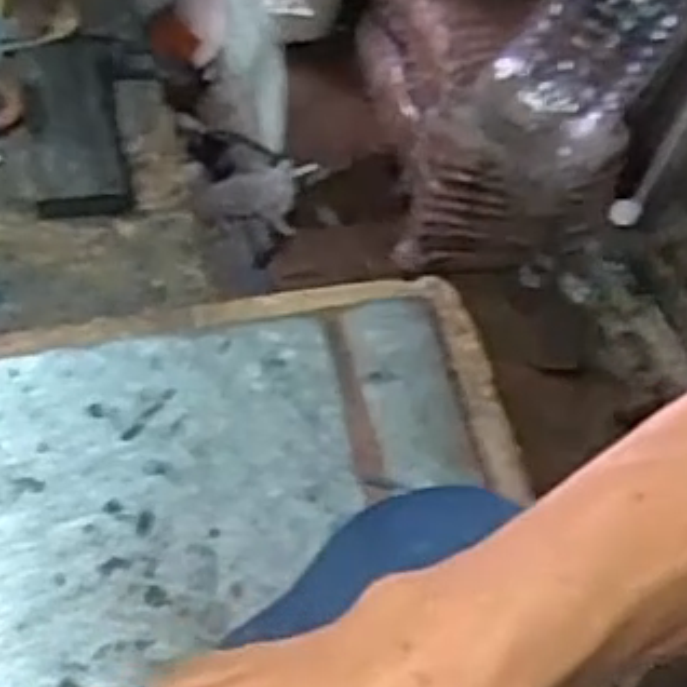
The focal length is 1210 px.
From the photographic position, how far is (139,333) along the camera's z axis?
0.574 m

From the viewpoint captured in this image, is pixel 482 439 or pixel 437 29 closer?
pixel 482 439

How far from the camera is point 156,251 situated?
2.147ft

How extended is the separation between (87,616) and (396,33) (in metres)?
1.826

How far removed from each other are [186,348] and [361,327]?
0.273 ft

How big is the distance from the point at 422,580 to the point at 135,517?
0.183 meters

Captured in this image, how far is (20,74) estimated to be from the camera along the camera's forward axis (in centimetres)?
72.6

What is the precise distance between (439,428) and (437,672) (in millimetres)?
216

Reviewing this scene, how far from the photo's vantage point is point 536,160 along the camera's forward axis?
1.788 m

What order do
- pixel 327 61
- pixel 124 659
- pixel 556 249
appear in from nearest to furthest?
1. pixel 124 659
2. pixel 556 249
3. pixel 327 61

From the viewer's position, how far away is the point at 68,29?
2.704 feet

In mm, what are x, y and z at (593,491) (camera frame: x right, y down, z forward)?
(72, 42, 364)

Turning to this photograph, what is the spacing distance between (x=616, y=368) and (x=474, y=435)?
50.67 inches

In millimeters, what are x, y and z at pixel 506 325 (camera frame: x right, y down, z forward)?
(256, -31, 1949)

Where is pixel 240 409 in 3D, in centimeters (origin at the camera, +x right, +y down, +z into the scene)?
(-4.6, 2.9, 54.6)

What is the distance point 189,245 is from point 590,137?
1.238 metres

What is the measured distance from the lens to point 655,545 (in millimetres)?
347

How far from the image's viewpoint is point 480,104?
1767 mm

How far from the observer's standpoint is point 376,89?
227.2cm

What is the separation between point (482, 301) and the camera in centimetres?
194.0

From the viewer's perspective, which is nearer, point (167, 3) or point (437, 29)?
point (167, 3)

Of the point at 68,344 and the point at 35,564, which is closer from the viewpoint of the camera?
the point at 35,564

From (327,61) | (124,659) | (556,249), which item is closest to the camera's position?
(124,659)
